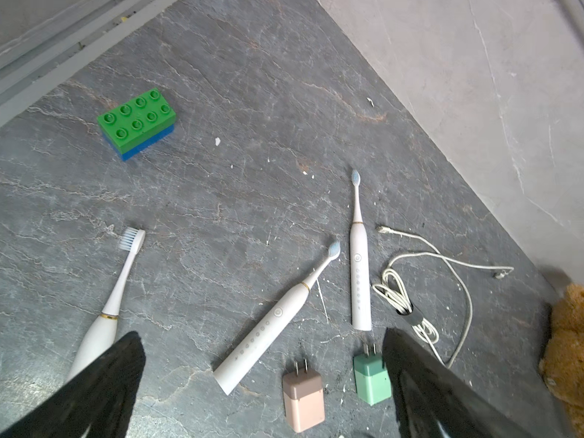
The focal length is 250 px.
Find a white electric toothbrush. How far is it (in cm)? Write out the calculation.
Position in the image: (247, 352)
Endpoints: (219, 385), (339, 243)
Size in the image = √((339 - 219)² + (385 - 243)²) = 186 px
Actual size ≈ 20.7 cm
Distance from the camera = focal length · actual size / size in the image = 250 · 20.7 / 186 = 27.8 cm
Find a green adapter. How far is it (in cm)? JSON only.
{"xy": [372, 381], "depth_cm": 31.0}
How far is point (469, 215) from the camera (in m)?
0.52
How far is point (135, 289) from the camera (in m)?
0.24
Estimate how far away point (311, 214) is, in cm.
35.0
